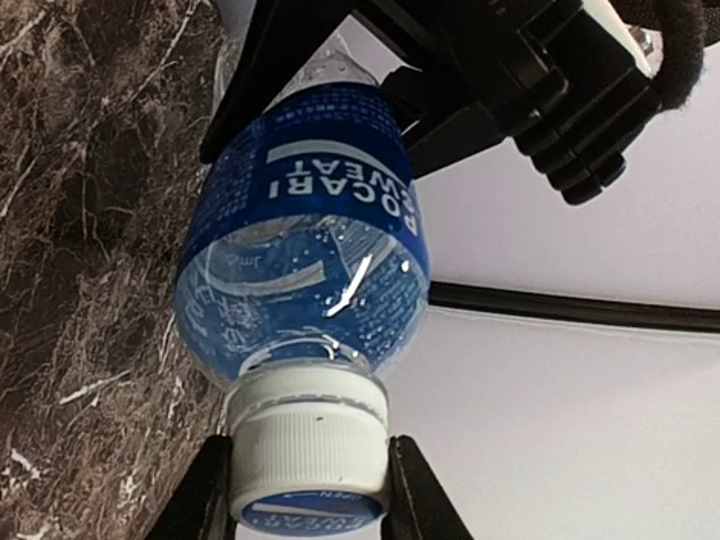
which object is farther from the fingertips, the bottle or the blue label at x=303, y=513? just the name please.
the bottle

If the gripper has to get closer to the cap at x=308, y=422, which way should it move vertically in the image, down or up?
up

